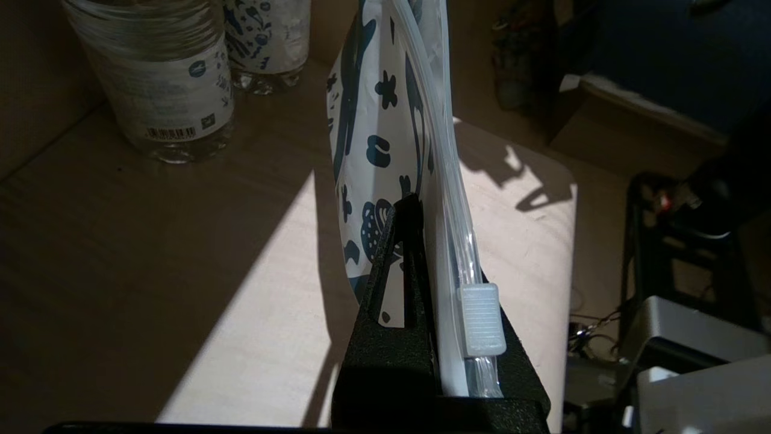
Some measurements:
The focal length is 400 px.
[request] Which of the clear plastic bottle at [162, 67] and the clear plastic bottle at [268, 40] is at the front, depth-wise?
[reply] The clear plastic bottle at [162, 67]
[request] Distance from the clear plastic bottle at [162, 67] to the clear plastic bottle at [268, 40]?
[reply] About 89 mm
